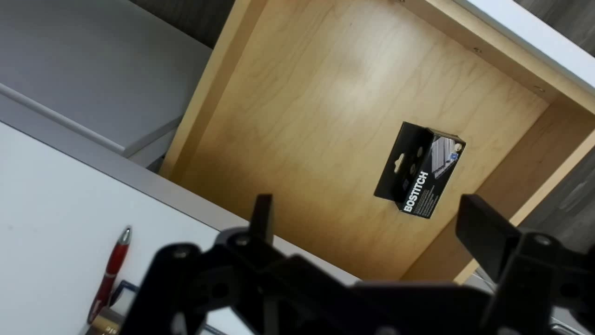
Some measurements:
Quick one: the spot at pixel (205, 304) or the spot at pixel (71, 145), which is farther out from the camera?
the spot at pixel (71, 145)
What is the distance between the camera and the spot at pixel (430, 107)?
42.5 cm
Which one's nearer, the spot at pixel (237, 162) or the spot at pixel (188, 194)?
the spot at pixel (188, 194)
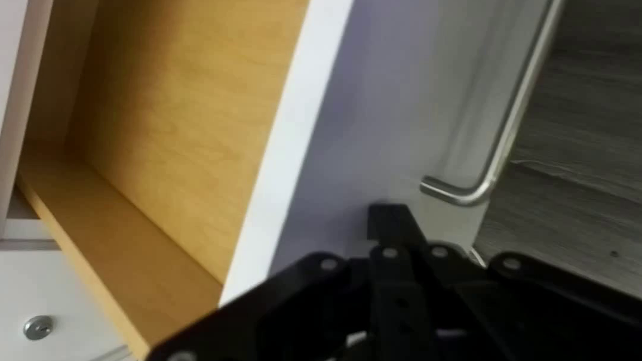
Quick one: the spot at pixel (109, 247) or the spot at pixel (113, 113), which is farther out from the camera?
the spot at pixel (113, 113)
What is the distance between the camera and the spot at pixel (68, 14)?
49.7 cm
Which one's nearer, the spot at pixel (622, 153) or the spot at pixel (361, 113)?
the spot at pixel (361, 113)
